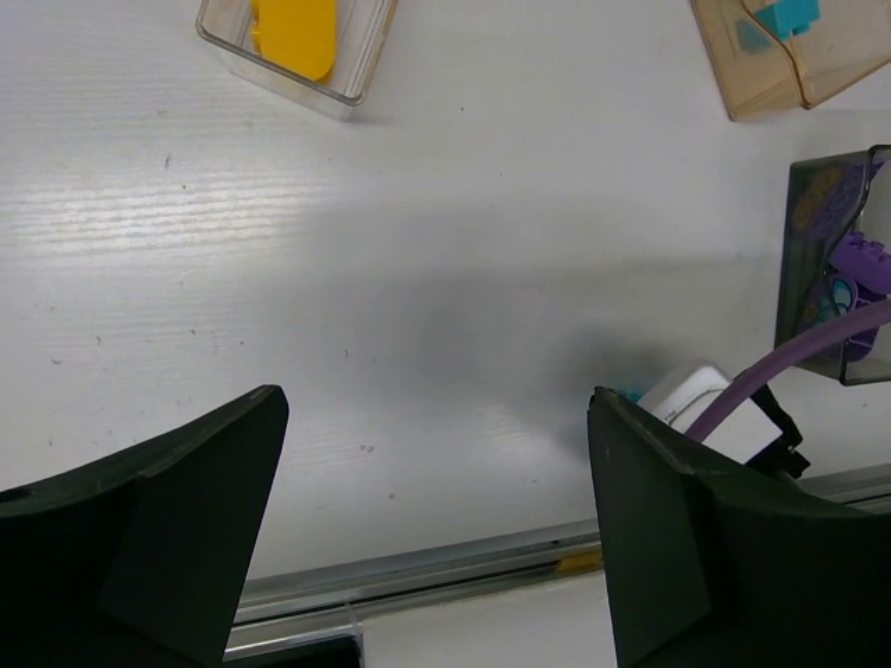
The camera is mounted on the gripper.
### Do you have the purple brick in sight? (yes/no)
Yes.

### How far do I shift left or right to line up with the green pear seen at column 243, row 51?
I can't see the green pear here.

